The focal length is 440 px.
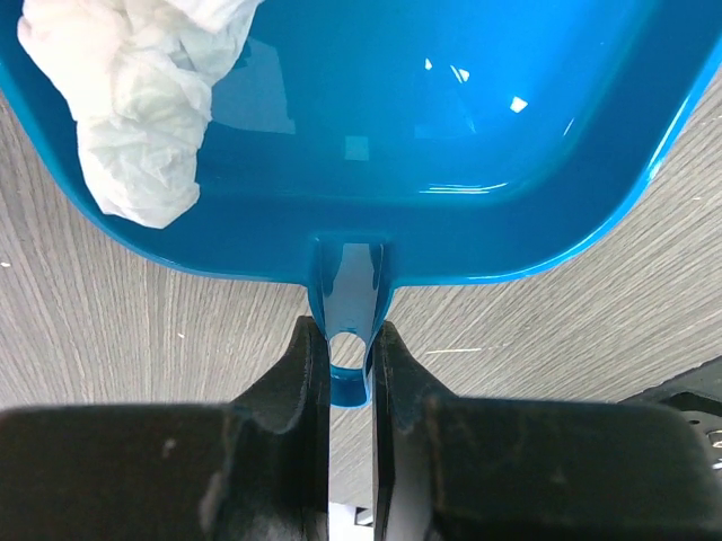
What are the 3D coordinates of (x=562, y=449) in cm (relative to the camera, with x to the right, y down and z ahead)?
(1.5, 1.3, 3.2)

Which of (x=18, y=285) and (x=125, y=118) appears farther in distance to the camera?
(x=18, y=285)

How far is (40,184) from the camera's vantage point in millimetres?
138

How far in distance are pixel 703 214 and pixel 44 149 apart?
0.542ft

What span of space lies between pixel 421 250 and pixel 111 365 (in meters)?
0.207

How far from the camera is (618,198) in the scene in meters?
0.086

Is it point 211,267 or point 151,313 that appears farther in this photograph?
point 151,313

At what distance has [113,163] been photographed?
0.075 m

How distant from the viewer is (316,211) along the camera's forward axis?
0.370 feet

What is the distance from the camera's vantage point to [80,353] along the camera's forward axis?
22.8 cm

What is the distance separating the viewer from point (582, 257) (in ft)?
0.479

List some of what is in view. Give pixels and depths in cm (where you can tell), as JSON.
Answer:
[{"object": "pan", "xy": [451, 135], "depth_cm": 10.8}, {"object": "handle", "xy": [351, 339]}, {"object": "white paper scrap", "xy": [137, 125], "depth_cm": 7.6}]

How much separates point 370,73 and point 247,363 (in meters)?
0.164

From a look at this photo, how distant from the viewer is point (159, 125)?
78 mm

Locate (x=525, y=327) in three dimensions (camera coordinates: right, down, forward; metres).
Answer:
(0.066, 0.022, 0.179)

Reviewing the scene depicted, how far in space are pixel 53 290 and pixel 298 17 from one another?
16.1cm

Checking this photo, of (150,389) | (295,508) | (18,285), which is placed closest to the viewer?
(295,508)

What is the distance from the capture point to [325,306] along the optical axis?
4.72 inches
